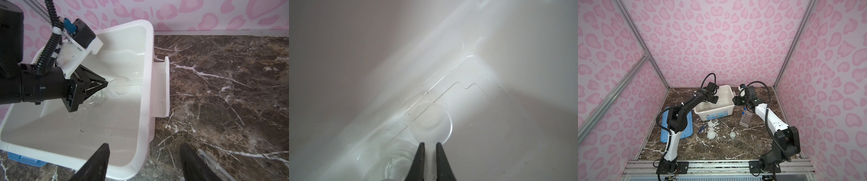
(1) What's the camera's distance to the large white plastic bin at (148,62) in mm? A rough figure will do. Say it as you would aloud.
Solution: One hundred fifty-four millimetres
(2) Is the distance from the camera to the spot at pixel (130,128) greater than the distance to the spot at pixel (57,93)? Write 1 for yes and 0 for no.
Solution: 1
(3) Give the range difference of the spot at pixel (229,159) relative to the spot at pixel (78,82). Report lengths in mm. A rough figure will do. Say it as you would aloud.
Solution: Thirty-nine millimetres
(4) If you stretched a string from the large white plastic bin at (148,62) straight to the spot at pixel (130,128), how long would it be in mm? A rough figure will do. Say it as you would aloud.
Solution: Two hundred fifteen millimetres
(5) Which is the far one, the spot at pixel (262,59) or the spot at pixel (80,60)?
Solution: The spot at pixel (262,59)
